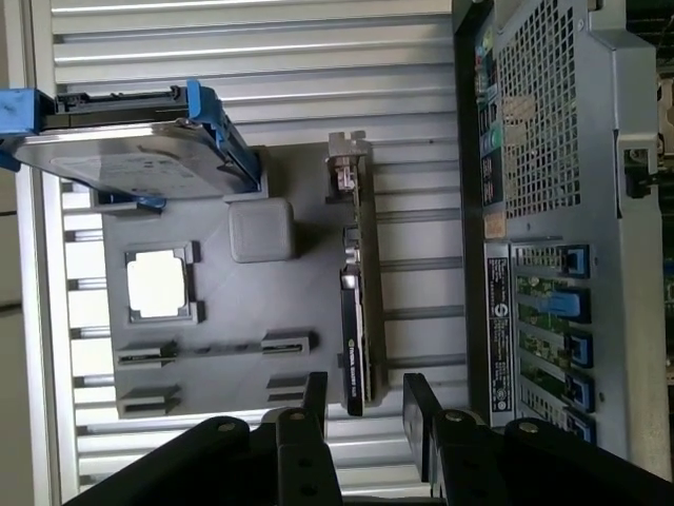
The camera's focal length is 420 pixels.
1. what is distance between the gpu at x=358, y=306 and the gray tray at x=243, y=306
114 mm.
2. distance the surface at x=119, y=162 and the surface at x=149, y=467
177 mm.
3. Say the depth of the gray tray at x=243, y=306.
328 mm.
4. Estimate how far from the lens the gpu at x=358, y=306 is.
255 mm.
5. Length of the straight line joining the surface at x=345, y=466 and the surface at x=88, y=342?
232 mm.
